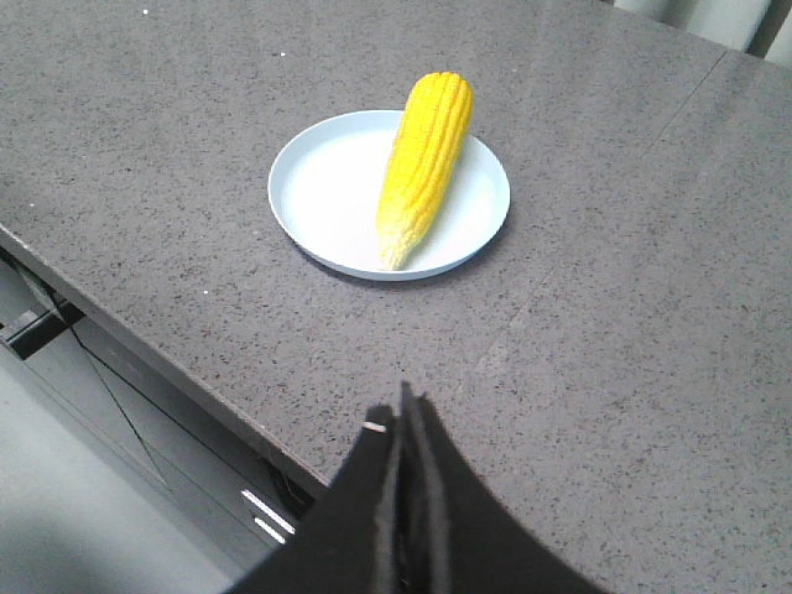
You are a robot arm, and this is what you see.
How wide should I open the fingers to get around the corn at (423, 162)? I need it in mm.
around 48 mm
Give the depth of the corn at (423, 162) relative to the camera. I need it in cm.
around 44.2 cm
